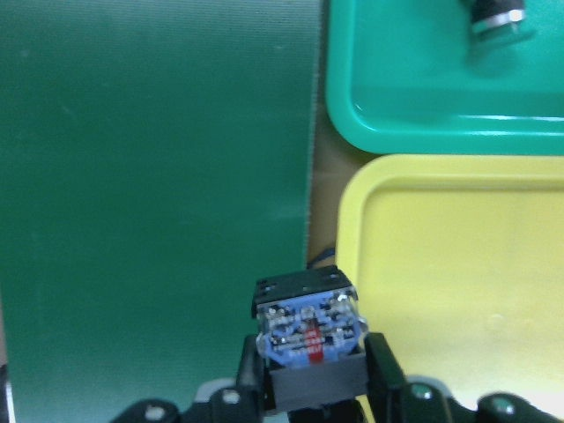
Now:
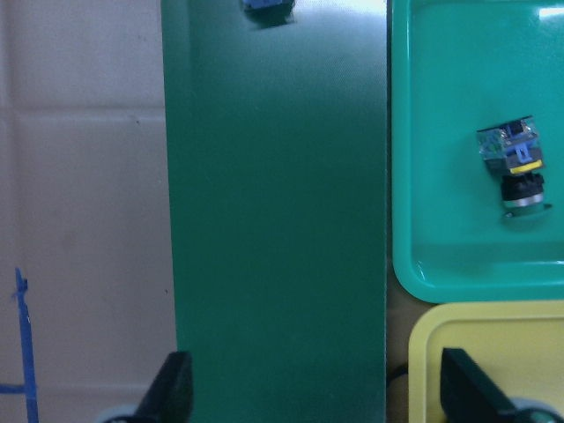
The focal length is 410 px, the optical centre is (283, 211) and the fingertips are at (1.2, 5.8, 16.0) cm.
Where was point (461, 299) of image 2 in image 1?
[410, 150]
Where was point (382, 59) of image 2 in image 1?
out of view
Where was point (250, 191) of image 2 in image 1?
out of view
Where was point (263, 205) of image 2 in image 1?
out of view
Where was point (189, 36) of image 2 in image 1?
out of view
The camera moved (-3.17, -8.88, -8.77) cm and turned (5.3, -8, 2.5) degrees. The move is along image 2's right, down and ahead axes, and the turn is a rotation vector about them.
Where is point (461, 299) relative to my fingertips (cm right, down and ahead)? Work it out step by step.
Same point in image 1: (410, 150)
Lens distortion: small
Corrected for the turn = (410, 150) rotated by (-5.3, 8, -2.5) degrees = (472, 179)
Parallax in y = 179 - 299 = -120 px
Pixels from centre = 179 - 211 = -32 px
Depth = (focal length · move down - pixels from centre · move ahead) / parallax = (410 · (-8.88) - (-32) · (-8.77)) / (-120) = (-3640.8 - 280.64) / (-120) = -3921.44 / (-120) = 32.7 cm
Right of the camera = (x - centre x) · depth / focal length = (461 - 283) · 32.7 / 410 = 14.2 cm
Down from the camera = (y - centre y) · depth / focal length = (299 - 211) · 32.7 / 410 = 7.0 cm
From the fingertips = (right, down, depth) - fingertips = (14.2, 7.0, 32.7) - (1.2, 5.8, 16.0) = (13.0, 1.2, 16.7) cm
Would the fingertips close on that exact spot? no
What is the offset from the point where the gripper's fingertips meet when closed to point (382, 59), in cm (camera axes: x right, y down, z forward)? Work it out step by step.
Same point in image 1: out of view, so can't triangulate
Depth by eye ≈ 26.7 cm
Right of the camera = (x - centre x) · depth / focal length = (382 - 283) · 26.7 / 410 = 6.4 cm
Down from the camera = (y - centre y) · depth / focal length = (59 - 211) · 26.7 / 410 = -9.9 cm
From the fingertips = (right, down, depth) - fingertips = (6.4, -9.9, 26.7) - (1.2, 5.8, 16.0) = (5.2, -15.7, 10.7) cm
Would the fingertips close on that exact spot? no
